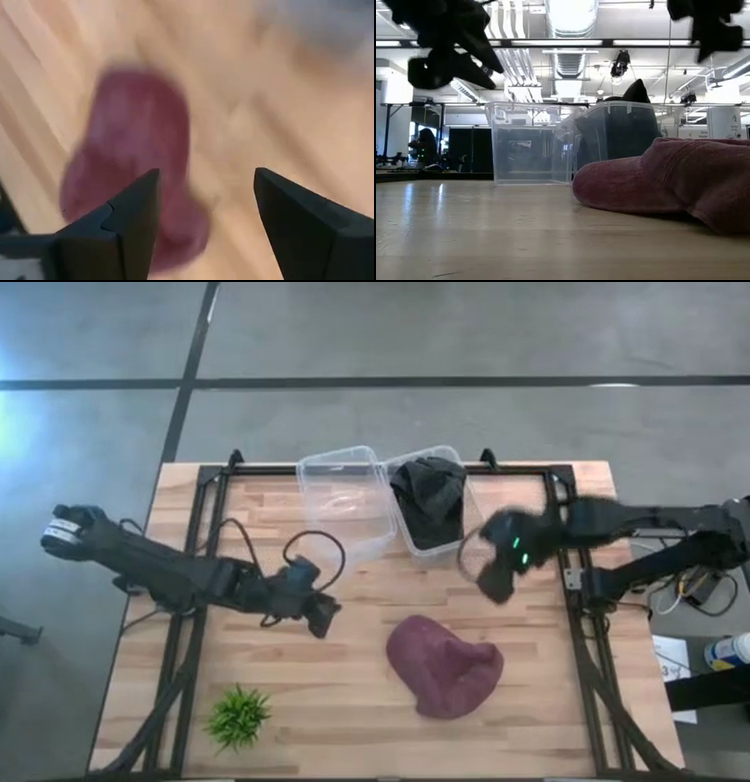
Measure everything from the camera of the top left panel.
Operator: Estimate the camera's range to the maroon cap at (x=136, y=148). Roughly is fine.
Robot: 32cm
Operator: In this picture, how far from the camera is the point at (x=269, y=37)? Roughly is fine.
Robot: 29cm
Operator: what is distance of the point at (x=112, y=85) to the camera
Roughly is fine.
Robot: 34cm
